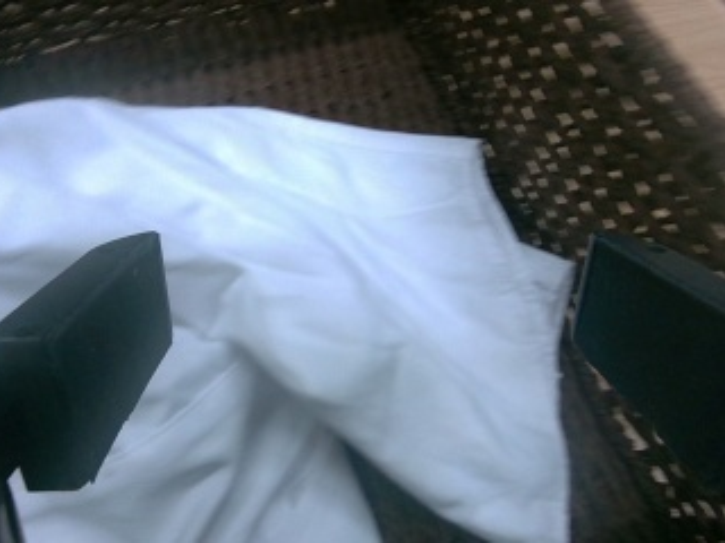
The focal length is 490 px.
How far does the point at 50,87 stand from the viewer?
0.27m

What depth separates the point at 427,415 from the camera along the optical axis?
0.21m

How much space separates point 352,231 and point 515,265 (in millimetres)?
85

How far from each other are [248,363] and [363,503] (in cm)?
7.6

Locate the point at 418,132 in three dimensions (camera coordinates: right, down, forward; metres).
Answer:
(0.032, -0.081, 0.288)

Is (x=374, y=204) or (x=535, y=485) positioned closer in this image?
(x=535, y=485)

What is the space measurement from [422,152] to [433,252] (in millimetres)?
62

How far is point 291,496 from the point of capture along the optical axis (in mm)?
201

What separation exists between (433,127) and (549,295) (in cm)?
11.7

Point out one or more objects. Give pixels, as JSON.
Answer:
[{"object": "dark wicker basket", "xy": [594, 111]}, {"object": "crumpled white cloth", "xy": [313, 227]}]

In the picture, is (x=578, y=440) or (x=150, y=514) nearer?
(x=150, y=514)

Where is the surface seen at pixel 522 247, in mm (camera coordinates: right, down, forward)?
(83, -12, 259)

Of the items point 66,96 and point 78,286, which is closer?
point 78,286

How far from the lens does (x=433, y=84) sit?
30.6 centimetres

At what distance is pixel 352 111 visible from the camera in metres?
0.29

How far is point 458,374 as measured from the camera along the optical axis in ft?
0.72

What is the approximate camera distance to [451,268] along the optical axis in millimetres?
251

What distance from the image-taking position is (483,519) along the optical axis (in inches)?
7.80
